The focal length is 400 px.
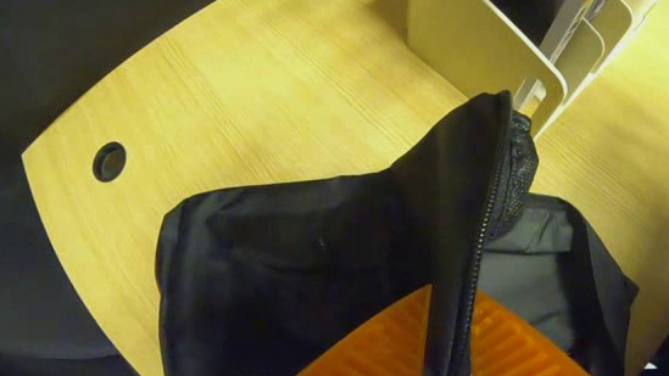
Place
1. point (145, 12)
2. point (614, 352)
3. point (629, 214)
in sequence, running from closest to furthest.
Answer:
point (614, 352) → point (629, 214) → point (145, 12)

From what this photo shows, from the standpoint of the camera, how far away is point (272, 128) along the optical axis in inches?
18.11

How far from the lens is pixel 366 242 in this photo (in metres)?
0.343

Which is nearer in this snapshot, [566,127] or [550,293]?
[550,293]

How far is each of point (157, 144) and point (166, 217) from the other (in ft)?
0.547

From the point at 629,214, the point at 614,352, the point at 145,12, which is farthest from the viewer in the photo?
the point at 145,12

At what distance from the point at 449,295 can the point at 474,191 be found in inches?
1.64

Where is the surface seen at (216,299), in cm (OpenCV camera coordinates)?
(-11.1, 11.4, 32.9)

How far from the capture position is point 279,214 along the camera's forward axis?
36.7 centimetres

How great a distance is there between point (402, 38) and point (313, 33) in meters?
0.125

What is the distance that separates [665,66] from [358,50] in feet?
1.626

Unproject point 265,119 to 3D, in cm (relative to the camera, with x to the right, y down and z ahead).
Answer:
(-8.7, -9.1, 46.5)

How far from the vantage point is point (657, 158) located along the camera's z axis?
383mm

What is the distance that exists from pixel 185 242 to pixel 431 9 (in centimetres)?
36.6

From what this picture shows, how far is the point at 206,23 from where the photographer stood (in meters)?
0.534

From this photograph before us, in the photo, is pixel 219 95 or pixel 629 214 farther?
pixel 219 95

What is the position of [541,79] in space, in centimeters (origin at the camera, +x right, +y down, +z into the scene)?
(18.3, -11.0, 30.1)

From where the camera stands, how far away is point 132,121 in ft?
1.625

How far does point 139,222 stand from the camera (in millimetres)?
441

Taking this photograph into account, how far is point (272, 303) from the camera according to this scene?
332 mm

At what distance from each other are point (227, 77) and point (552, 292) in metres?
0.483

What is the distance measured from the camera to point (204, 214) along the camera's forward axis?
1.185 ft

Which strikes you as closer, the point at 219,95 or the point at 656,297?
the point at 656,297
